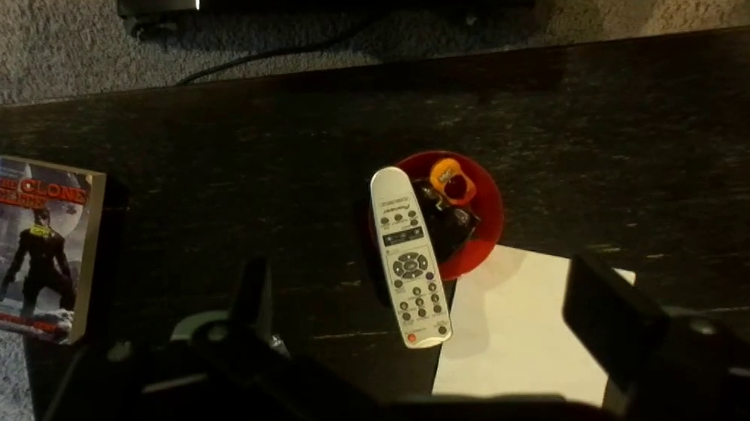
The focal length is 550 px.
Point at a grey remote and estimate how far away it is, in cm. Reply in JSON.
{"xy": [414, 285], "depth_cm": 48.6}
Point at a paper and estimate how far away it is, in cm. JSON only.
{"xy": [514, 352], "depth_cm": 54.9}
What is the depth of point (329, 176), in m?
0.542
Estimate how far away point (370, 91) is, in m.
0.530
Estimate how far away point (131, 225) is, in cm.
56.5
